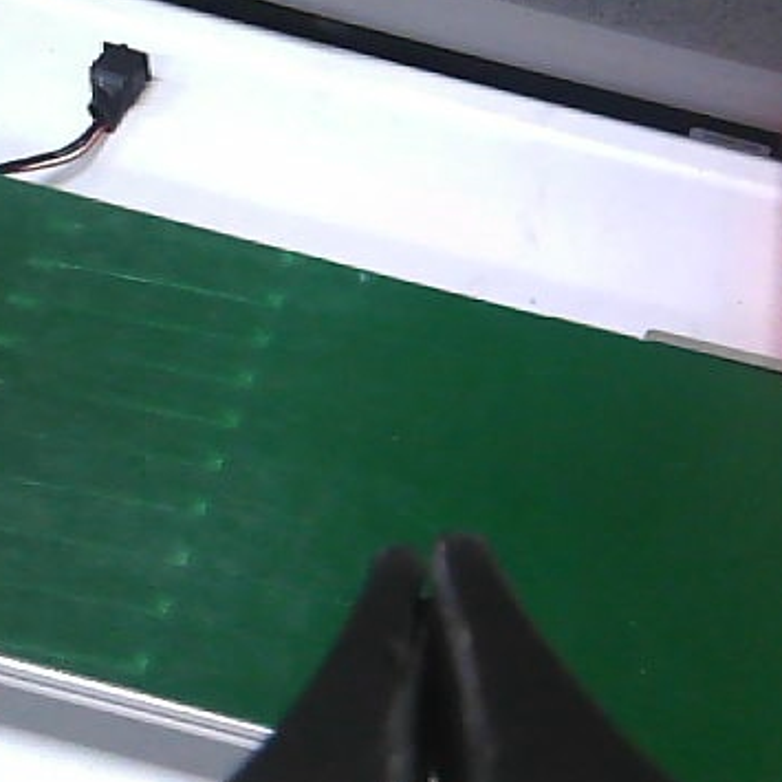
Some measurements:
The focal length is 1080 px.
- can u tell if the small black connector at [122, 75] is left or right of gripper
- It's left for the small black connector at [122, 75].
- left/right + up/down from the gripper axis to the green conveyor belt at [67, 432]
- Move 104 mm left and 64 mm down.
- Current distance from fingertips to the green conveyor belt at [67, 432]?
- 217 mm, roughly.
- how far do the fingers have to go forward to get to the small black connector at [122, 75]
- The small black connector at [122, 75]: 381 mm.
